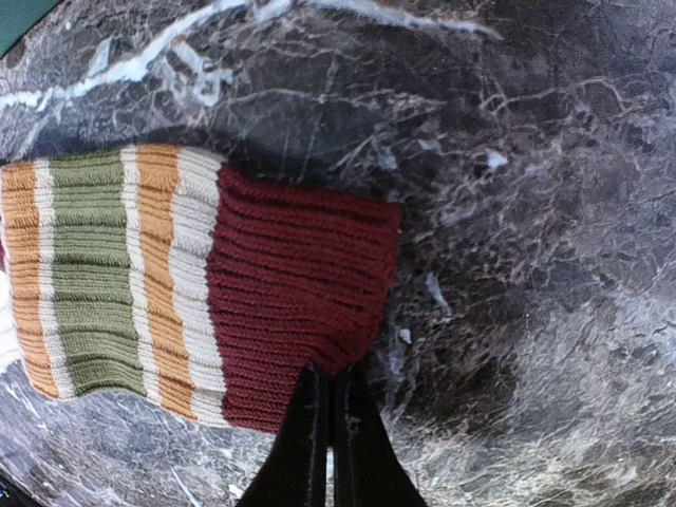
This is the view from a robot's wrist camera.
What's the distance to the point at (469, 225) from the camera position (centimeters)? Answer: About 7.2 cm.
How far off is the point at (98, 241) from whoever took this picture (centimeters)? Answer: About 9.2 cm.
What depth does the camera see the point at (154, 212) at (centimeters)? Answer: About 8.4 cm.
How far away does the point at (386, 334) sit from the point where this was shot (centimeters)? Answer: About 8.5 cm.
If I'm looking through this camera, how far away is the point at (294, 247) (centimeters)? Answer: About 7.8 cm.
